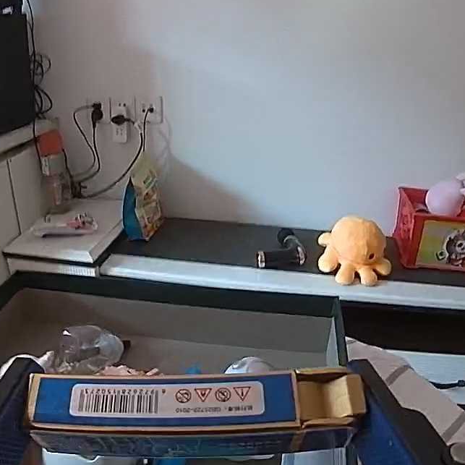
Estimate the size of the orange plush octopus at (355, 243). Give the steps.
True size ≈ 16.6 cm
Edge pixels: (354, 283), (356, 216)
Apparent size = sqrt((356 - 354)^2 + (283 - 216)^2) = 67 px
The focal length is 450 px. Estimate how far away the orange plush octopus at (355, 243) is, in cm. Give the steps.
Distance from the camera = focal length * true size / apparent size = 450 * 16.6 / 67 = 111.5 cm
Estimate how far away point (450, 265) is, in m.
1.073
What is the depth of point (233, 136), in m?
1.294
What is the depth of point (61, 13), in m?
1.247
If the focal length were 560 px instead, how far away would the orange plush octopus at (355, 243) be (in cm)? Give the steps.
Distance from the camera = focal length * true size / apparent size = 560 * 16.6 / 67 = 138.7 cm
